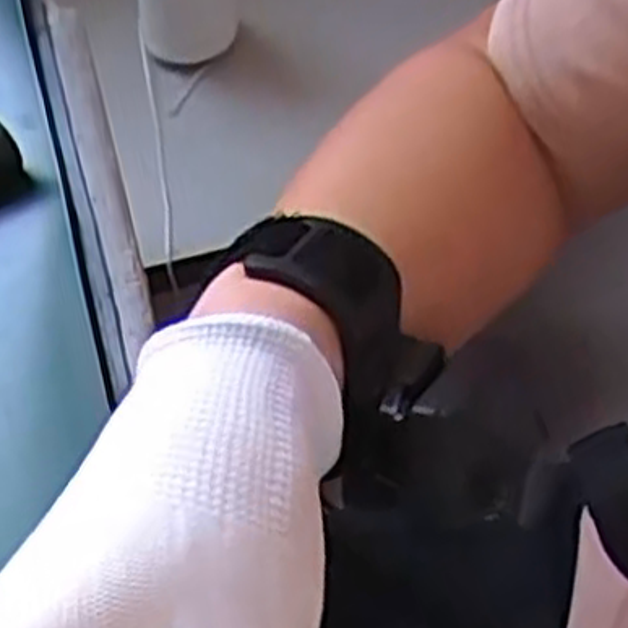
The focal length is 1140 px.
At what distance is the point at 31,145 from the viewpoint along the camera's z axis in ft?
1.736

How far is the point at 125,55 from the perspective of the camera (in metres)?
1.008

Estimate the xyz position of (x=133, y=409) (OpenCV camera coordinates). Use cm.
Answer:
(-4.0, 2.1, 25.0)

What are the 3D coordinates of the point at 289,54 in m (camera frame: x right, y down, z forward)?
(-0.020, -0.202, 0.892)

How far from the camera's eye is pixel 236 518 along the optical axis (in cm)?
21.2

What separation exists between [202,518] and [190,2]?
0.622 m

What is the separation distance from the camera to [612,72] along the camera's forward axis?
0.332 metres

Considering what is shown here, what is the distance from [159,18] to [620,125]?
0.501 metres

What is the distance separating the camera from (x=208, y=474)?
21.8 centimetres

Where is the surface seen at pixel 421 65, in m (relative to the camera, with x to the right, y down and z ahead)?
(0.034, -0.080, 0.371)

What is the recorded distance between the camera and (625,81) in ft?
1.083

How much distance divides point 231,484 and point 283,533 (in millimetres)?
14

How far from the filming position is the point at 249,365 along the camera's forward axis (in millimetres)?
239

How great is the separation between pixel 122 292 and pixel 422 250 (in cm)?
19.7

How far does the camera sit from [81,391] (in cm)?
47.4

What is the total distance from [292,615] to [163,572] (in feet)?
0.091

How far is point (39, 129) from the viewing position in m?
0.535
